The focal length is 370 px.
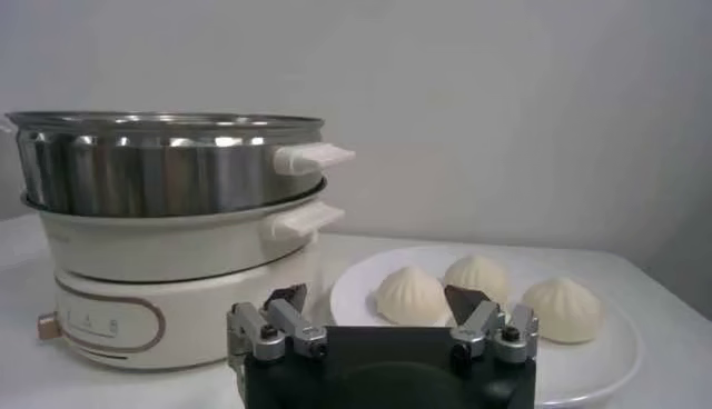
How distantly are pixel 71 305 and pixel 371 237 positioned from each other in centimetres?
46.8

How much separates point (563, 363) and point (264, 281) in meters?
0.286

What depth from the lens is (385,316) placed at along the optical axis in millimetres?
414

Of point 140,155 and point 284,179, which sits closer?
point 140,155

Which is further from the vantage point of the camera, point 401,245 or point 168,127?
point 401,245

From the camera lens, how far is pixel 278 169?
0.310 m

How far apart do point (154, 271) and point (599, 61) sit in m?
0.667

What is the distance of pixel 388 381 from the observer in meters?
0.130

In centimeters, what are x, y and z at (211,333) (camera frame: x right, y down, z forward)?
(-12.8, 10.8, 31.7)

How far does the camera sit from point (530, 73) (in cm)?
59.1

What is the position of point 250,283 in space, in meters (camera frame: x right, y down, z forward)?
(-0.096, 0.066, 0.324)

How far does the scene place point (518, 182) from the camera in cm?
63.5

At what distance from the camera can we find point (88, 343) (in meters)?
0.307

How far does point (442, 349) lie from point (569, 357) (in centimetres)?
26.9

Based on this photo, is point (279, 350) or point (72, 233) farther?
point (72, 233)

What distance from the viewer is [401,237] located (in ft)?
2.243

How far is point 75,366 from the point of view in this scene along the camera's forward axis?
0.341 metres

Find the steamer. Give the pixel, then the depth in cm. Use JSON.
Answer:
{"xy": [167, 223], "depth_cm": 27.1}
